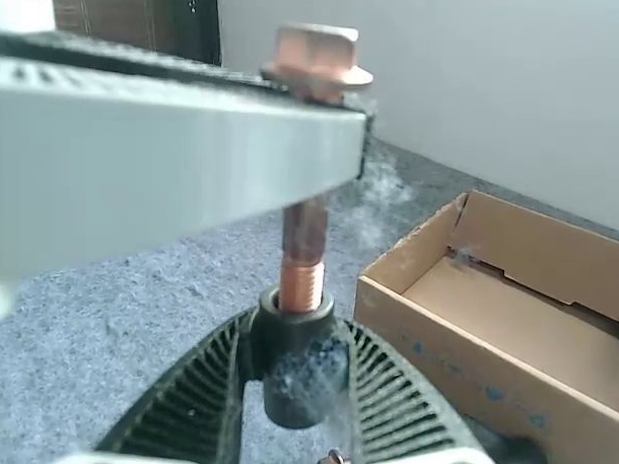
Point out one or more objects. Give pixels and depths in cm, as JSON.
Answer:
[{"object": "sleeve", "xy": [294, 365], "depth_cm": 10.6}]

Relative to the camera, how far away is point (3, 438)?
0.233 metres

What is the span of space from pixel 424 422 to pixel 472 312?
0.249m

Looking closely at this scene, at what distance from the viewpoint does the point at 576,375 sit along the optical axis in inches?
10.71

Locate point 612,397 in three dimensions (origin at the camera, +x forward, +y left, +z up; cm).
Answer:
(25.9, -17.6, -9.6)

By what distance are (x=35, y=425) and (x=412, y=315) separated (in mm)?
204

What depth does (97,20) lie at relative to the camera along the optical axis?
23.44 inches

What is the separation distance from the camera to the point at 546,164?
1.458ft

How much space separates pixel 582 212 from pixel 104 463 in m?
0.473

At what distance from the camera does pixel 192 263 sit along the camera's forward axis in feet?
1.169

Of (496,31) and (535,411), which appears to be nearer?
(535,411)

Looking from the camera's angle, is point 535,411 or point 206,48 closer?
point 535,411

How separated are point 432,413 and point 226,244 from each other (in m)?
0.308

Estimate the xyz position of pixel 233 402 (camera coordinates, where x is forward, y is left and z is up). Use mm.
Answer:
(92, 15, -34)

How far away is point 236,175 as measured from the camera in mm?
64

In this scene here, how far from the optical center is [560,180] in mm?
440

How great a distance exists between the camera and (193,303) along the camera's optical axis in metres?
0.319

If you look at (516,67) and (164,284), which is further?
(516,67)
